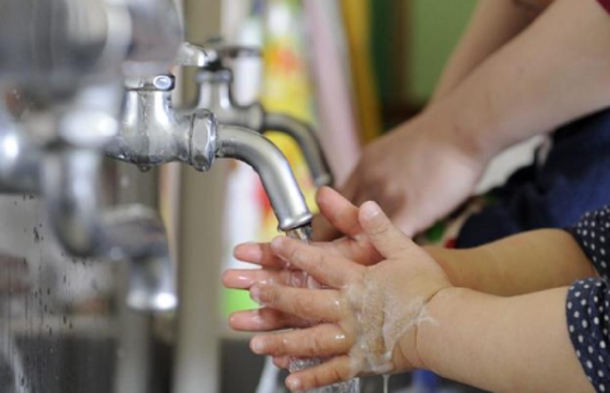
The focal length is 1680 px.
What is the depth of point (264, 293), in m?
0.99
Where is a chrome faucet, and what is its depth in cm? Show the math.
Pixel: (202, 145)
Edges: (126, 108), (311, 215)
Span in pixels = √((311 - 126)² + (215 - 108)²) = 214 px
True span ≈ 11.5 cm
Depth = focal length × true span / span in pixels = 1680 × 11.5 / 214 = 90.3 cm
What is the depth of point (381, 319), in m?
0.97
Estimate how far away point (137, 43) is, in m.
0.74
